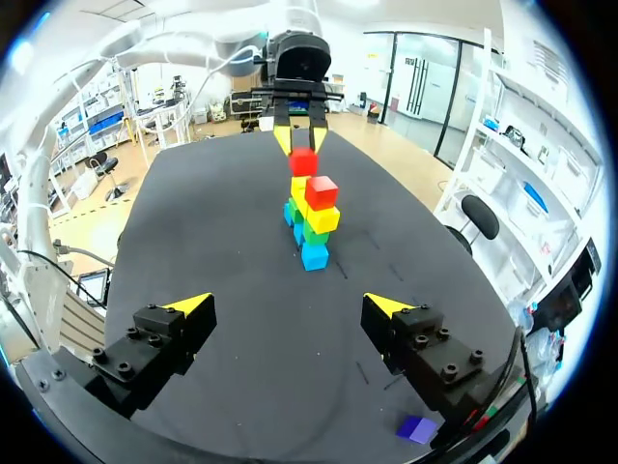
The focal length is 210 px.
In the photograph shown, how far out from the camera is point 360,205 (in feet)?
1.352

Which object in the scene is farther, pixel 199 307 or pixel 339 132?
pixel 339 132

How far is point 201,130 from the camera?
2786 mm

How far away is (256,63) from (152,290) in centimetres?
38.3

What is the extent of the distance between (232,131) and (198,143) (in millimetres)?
2407

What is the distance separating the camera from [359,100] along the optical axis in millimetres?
4147

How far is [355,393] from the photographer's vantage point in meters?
0.165

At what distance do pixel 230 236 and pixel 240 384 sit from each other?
0.230 metres

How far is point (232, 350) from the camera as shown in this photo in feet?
0.653

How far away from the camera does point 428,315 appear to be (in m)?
0.063

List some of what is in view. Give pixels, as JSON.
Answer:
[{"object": "purple cube", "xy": [417, 427]}]

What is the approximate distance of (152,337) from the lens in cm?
5.2

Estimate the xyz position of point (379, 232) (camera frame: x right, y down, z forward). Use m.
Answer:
(0.154, 0.013, 0.358)

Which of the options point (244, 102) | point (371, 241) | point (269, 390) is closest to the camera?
point (269, 390)

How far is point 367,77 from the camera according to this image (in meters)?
3.841

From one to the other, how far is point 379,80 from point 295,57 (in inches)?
200.49

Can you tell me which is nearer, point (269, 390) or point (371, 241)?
point (269, 390)

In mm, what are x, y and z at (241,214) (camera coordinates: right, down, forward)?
(-101, -21, 372)
